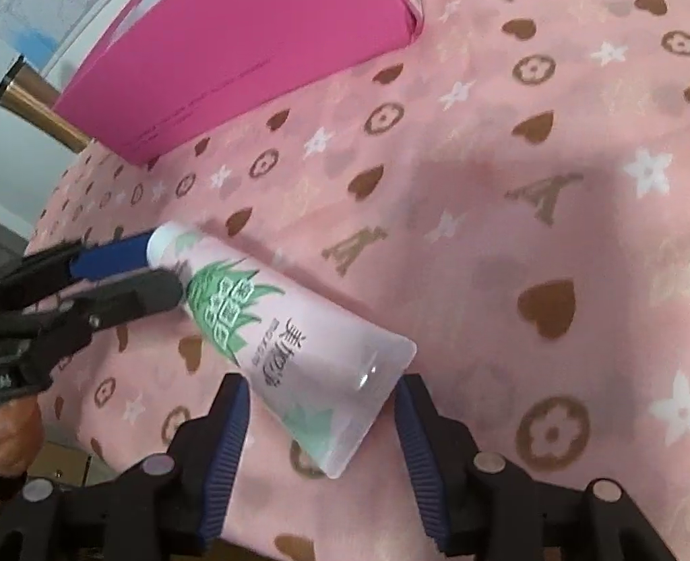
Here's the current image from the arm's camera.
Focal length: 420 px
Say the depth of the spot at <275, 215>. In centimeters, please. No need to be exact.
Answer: 20
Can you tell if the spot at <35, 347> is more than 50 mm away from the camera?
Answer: Yes.
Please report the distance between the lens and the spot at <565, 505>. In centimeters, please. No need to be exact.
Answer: 7
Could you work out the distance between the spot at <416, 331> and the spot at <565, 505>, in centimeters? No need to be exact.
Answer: 8
